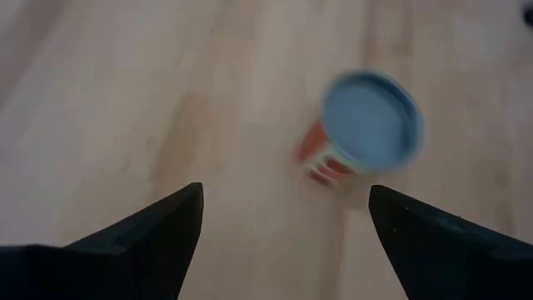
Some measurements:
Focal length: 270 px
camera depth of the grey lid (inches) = 6
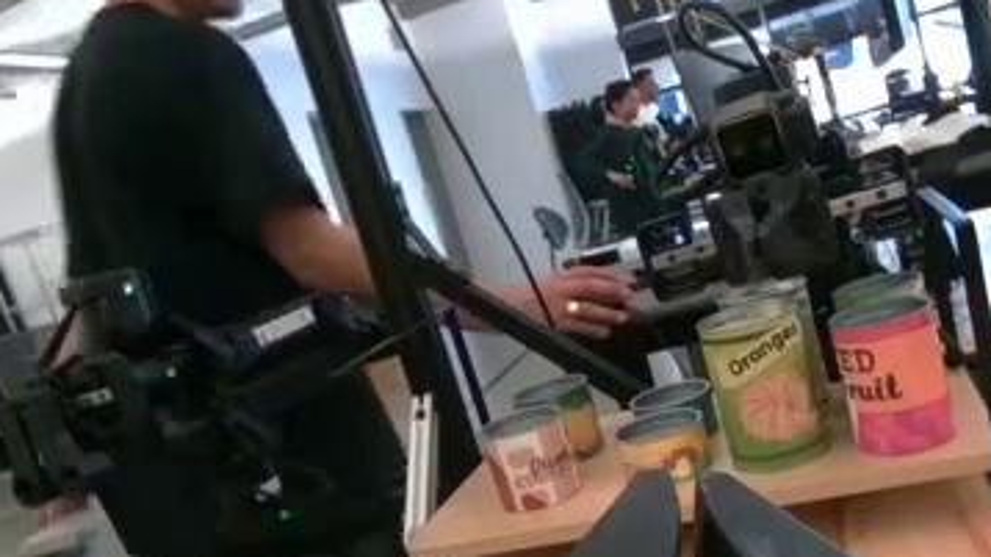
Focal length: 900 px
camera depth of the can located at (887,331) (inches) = 21
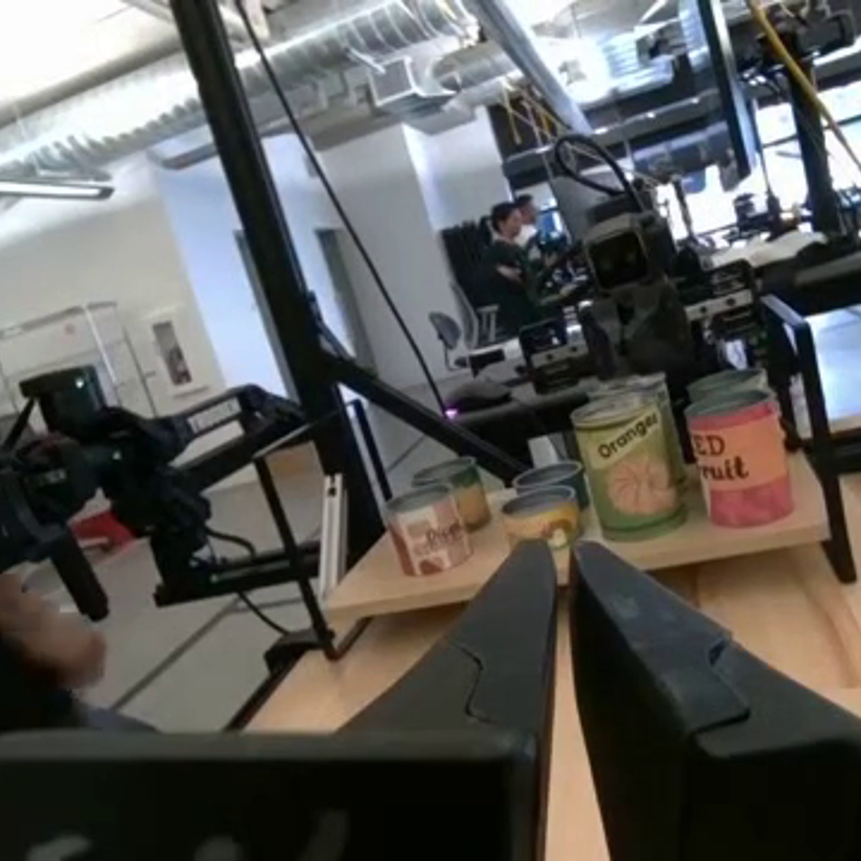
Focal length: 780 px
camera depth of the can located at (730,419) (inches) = 21
